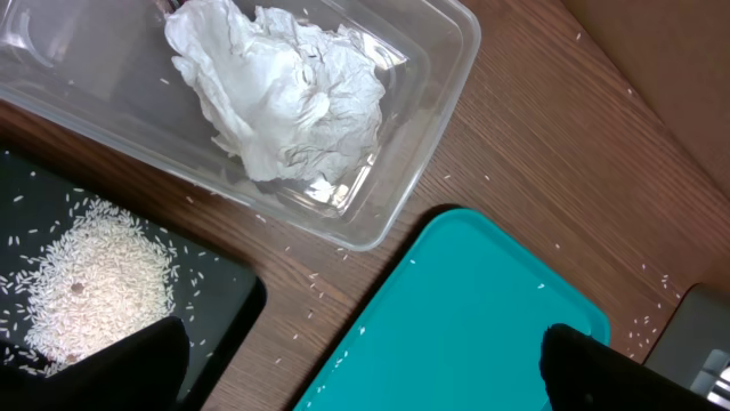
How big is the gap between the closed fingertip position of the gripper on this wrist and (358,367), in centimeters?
32.5

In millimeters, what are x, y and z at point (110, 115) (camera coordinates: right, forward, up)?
(-206, 295, 73)

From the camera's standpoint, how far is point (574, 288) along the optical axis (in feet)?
1.426

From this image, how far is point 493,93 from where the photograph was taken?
1.253 ft

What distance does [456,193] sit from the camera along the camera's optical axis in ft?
1.279

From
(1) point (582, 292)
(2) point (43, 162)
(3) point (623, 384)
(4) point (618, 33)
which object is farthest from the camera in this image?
(1) point (582, 292)

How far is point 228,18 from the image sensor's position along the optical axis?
277 millimetres

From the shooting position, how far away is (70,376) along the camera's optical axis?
63 millimetres

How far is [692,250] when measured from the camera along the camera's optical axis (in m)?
0.493

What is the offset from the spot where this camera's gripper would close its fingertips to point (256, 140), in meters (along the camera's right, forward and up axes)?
(-0.084, 0.191, 0.084)

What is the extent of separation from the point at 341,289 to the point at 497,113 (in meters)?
0.243

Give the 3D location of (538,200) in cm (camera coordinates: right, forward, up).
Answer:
(19.5, 41.7, 0.7)

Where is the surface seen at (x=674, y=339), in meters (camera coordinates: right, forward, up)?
(0.409, 0.487, -0.177)

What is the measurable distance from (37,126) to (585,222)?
547 millimetres

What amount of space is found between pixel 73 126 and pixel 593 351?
30.3 centimetres

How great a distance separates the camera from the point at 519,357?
17.46 inches

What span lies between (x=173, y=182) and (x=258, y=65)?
124 millimetres

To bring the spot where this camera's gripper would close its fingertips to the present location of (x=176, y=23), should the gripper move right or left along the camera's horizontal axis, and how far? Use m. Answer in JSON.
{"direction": "left", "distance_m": 0.128}

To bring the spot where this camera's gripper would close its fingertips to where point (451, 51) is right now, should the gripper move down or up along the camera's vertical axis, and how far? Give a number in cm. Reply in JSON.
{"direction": "up", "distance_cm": 15.3}

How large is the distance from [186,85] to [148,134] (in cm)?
5.1

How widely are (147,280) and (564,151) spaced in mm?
443

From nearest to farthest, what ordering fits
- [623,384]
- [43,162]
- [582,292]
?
[623,384]
[43,162]
[582,292]

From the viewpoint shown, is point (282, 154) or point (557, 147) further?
point (557, 147)

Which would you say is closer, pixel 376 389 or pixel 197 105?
pixel 197 105

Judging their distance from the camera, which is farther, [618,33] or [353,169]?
[618,33]

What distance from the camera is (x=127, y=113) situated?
11.71 inches

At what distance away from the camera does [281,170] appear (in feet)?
1.018
